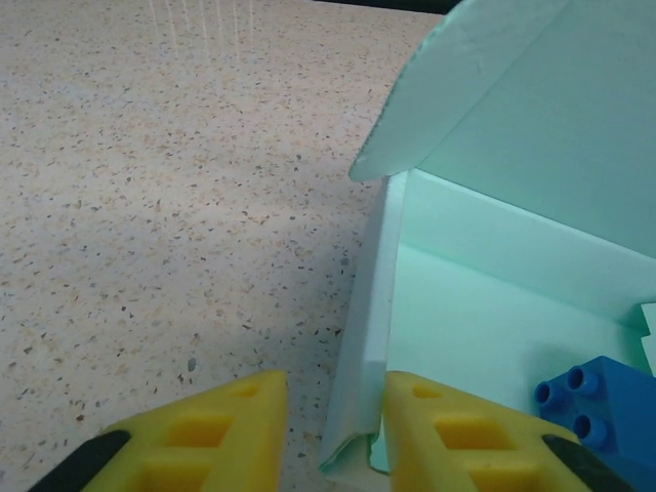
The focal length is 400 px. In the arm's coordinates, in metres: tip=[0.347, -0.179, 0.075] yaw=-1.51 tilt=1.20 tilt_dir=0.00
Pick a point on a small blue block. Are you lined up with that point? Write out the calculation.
Small blue block: at (605, 400)
Going straight down, the gripper lands at: (308, 460)
Offset right in the picture ≈ 0.094 m
Offset up in the picture ≈ 0.012 m
Picture right, in the arm's axes = (cos(yaw), sin(yaw)) = (cos(-1.51), sin(-1.51)) = (0.061, -0.998)
Picture up, in the arm's axes = (-sin(yaw), cos(yaw)) = (0.998, 0.061)
Move = offset right × picture right + offset up × picture up = 0.094 × (0.061, -0.998) + 0.012 × (0.998, 0.061) = (0.018, -0.093) m
New position = tip + move = (0.347, -0.179) + (0.018, -0.093) = (0.365, -0.272) m
Distance to move = √(0.018² + (-0.093)²) = 0.095 m
Lined up (within 0.02 m)? 0.095 ≥ 0.02, so no
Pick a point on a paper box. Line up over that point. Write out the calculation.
Paper box: at (506, 267)
Going straight down, the gripper lands at: (308, 460)
Offset right in the picture ≈ 0.084 m
Offset up in the picture ≈ 0.075 m
Picture right, in the arm's axes = (cos(yaw), sin(yaw)) = (cos(-1.51), sin(-1.51)) = (0.061, -0.998)
Picture up, in the arm's axes = (-sin(yaw), cos(yaw)) = (0.998, 0.061)
Move = offset right × picture right + offset up × picture up = 0.084 × (0.061, -0.998) + 0.075 × (0.998, 0.061) = (0.080, -0.079) m
New position = tip + move = (0.347, -0.179) + (0.080, -0.079) = (0.427, -0.258) m
Distance to move = √(0.080² + (-0.079)²) = 0.112 m
Lined up already (within 0.02 m)? 0.112 ≥ 0.02, so no
